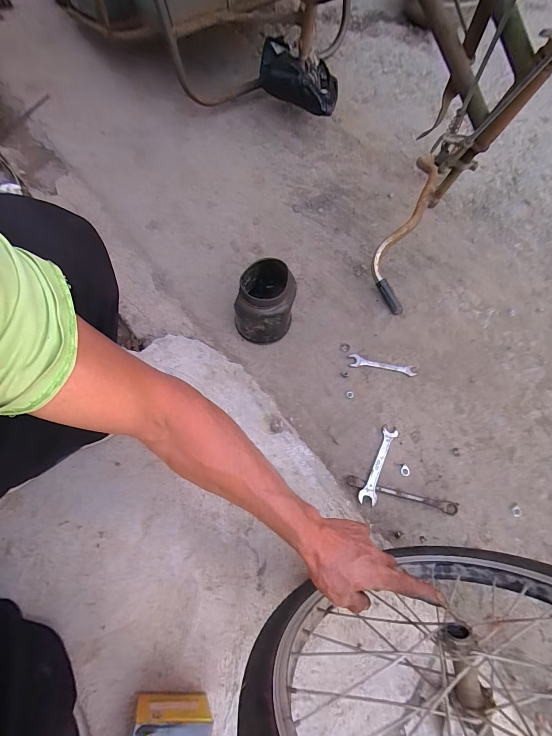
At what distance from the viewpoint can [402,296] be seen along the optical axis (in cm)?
85.6

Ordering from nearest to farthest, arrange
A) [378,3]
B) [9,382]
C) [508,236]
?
[9,382], [508,236], [378,3]

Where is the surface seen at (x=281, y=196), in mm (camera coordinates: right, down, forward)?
(18, -526, 975)

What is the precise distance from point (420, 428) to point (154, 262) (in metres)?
0.793

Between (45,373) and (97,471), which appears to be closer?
(45,373)

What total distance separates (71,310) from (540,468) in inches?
35.61

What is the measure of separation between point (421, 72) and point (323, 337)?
1480 millimetres

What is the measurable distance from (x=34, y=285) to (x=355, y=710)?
2.322ft

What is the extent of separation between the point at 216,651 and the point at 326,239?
3.105ft

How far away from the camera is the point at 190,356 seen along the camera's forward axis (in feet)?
2.404

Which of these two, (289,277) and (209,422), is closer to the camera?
(209,422)

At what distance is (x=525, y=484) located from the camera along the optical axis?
2.250ft

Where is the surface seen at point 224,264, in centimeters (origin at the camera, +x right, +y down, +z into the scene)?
(-14.3, -28.5, 87.7)

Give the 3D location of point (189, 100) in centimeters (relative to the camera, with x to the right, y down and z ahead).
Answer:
(-27.7, -85.8, 102.2)

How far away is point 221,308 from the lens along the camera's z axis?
0.813 meters

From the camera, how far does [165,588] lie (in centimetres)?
51.8

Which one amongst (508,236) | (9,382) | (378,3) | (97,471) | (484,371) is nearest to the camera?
(9,382)

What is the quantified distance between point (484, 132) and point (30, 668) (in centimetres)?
112.7

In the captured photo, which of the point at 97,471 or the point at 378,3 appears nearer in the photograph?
the point at 97,471

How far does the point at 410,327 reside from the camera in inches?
32.44

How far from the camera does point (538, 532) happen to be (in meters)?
0.650

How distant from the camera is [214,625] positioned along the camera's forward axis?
0.509m

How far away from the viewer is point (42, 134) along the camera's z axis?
1.069 metres
